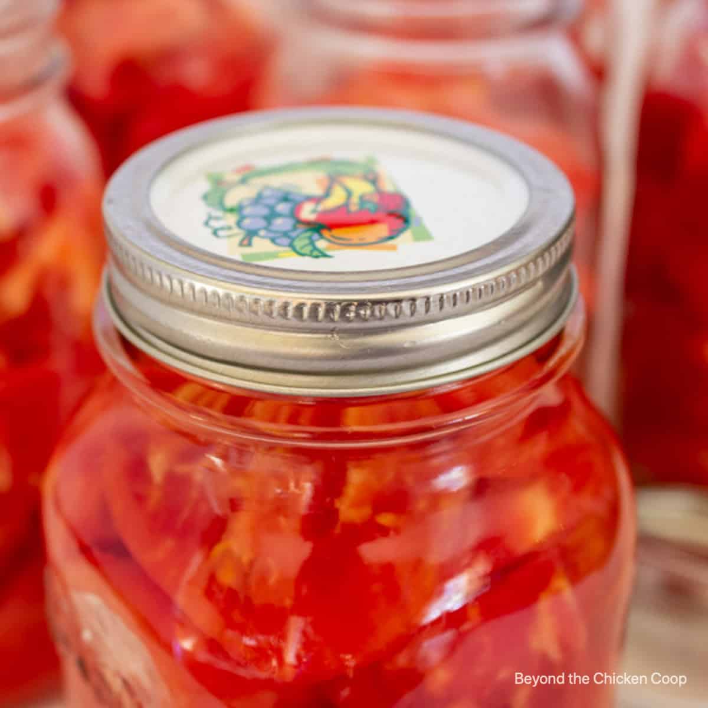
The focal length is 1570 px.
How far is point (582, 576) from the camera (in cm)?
24.7
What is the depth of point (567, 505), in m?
0.248
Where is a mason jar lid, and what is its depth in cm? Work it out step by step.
Location: (337, 249)
Edges: (111, 249), (567, 252)
Size in pixels = √((567 - 111)² + (252 - 249)²) = 456 px
Real size ≈ 7.0 cm
Depth = focal length · real size / size in pixels = 1570 · 7.0 / 456 = 24.1 cm
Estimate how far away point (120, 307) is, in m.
0.249
